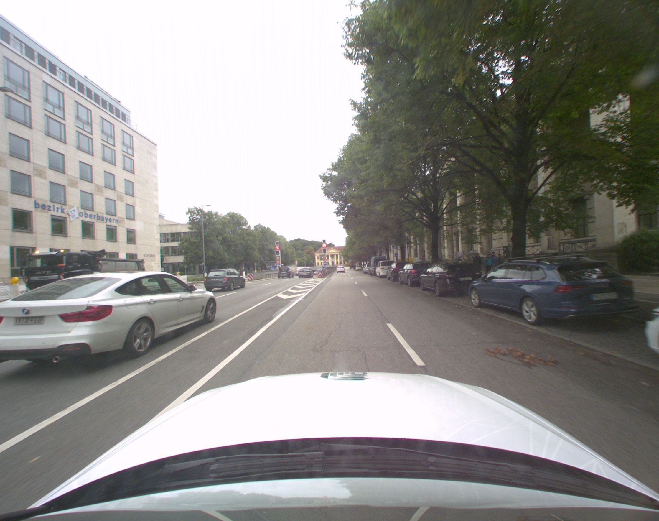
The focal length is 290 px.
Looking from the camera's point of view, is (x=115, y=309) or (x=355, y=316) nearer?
(x=115, y=309)

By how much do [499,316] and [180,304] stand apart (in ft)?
26.6

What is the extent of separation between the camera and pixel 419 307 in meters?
9.66

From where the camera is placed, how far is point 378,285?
69.1ft

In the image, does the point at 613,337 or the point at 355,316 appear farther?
the point at 355,316

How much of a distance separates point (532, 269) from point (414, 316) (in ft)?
10.2

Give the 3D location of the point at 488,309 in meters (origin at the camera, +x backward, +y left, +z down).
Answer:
(-8.70, -4.97, 1.50)

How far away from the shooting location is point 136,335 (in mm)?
5079

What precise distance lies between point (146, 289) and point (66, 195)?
106 feet

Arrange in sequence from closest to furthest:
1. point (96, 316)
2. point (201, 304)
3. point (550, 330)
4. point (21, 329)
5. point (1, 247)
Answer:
point (21, 329), point (96, 316), point (550, 330), point (201, 304), point (1, 247)

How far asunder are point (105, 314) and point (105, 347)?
1.59 ft

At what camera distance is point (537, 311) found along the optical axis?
6133mm

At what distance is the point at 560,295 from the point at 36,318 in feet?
27.8

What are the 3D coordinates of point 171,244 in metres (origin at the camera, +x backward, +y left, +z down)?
(-77.54, 41.76, -4.16)

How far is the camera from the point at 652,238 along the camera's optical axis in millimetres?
13467

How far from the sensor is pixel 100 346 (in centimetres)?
435

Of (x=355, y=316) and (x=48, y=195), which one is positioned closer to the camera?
(x=355, y=316)

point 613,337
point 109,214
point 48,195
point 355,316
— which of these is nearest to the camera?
point 613,337

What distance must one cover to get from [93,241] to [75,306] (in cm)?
3488

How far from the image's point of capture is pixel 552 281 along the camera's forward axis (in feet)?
19.2

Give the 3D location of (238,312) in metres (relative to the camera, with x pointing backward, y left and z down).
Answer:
(-9.97, 3.11, 1.78)

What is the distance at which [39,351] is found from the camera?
3.55m

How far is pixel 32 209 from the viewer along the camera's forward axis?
25.6 meters
